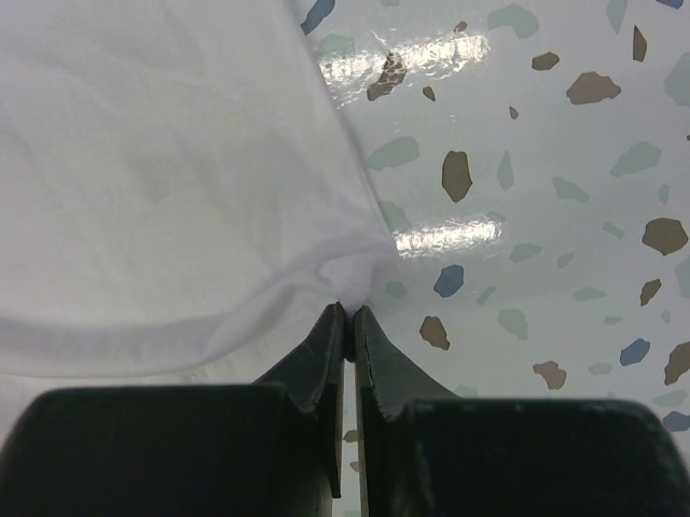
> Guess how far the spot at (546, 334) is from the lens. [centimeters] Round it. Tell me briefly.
Seen from the camera, the spot at (546, 334) lies at a depth of 20 centimetres.
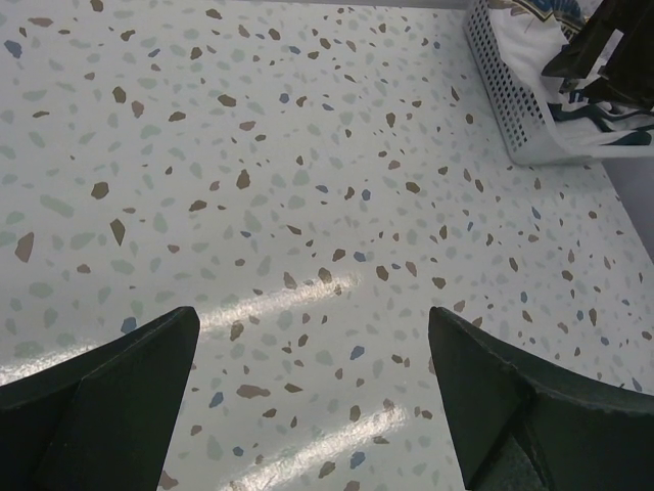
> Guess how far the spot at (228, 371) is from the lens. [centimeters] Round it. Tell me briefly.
Seen from the camera, the spot at (228, 371) lies at a depth of 37 centimetres.
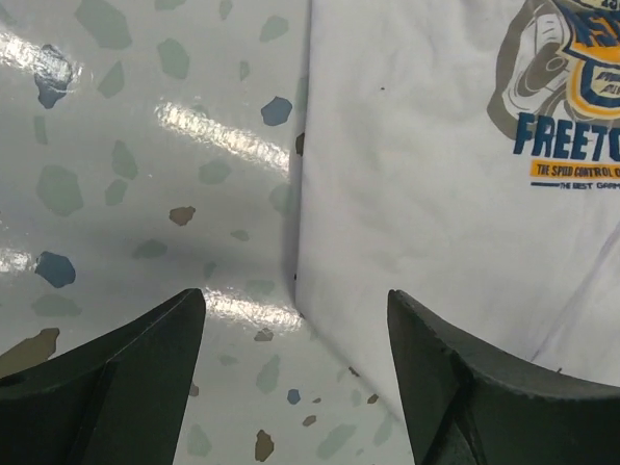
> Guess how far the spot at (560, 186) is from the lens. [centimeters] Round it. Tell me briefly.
Seen from the camera, the spot at (560, 186) lies at a depth of 29 centimetres.
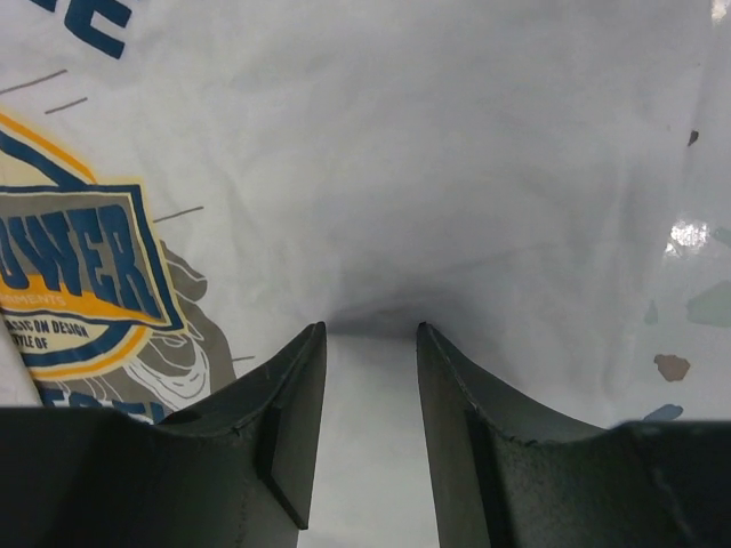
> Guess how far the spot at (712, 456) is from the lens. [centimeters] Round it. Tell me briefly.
Seen from the camera, the spot at (712, 456) lies at a depth of 3 centimetres.
